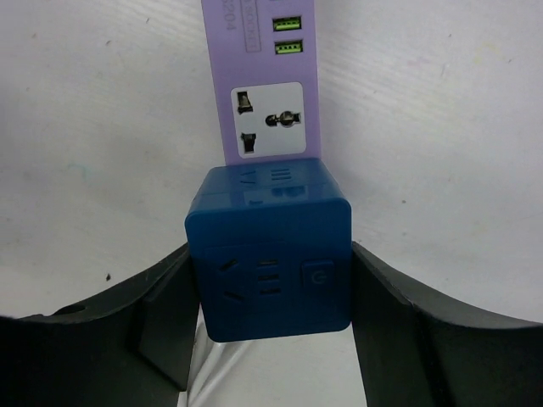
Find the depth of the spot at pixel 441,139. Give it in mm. About 193 mm from the camera.
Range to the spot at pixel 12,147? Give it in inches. I'd say 8.4 in.
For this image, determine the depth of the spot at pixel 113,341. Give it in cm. 6.6 cm.
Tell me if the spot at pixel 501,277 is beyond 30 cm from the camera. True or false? False
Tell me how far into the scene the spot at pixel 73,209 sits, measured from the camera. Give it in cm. It's 22.4 cm away.
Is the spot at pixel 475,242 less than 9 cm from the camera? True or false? False
